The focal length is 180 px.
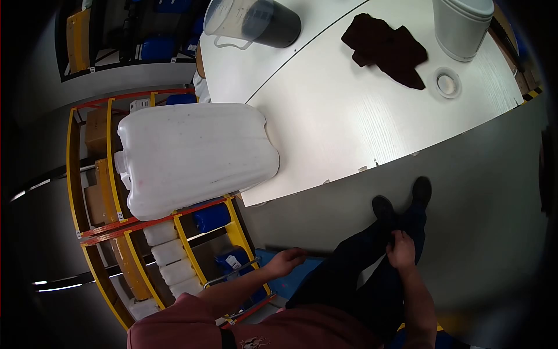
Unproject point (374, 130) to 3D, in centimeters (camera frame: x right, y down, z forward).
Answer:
(17.6, -7.6, 29.7)

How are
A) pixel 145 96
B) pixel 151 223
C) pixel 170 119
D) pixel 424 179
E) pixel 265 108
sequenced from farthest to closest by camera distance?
pixel 145 96
pixel 151 223
pixel 424 179
pixel 265 108
pixel 170 119

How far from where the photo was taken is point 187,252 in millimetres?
1661

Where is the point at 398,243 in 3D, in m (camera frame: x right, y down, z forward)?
(0.354, 0.218, 0.420)

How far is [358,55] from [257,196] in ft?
1.660

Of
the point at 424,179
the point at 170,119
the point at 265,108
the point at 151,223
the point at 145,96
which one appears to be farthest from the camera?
the point at 145,96

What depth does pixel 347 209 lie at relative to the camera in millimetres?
1031

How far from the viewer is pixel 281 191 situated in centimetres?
51.6

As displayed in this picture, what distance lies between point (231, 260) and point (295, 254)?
5.815 ft

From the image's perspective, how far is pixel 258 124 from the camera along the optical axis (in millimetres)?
440

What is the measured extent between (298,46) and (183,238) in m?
1.981

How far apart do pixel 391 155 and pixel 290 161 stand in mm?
254

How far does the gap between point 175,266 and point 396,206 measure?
206.3 centimetres

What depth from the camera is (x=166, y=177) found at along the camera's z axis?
259mm

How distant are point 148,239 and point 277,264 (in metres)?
1.776

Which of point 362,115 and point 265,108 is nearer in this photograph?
point 362,115

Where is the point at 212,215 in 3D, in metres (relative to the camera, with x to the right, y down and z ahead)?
(-0.863, 0.555, 2.087)

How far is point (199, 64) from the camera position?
771mm

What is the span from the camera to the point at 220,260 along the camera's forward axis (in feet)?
6.335

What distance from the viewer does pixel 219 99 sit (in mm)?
670

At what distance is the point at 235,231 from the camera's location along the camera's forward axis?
214.8cm

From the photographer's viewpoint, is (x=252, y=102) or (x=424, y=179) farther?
(x=424, y=179)

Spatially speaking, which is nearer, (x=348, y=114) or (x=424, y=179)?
(x=348, y=114)
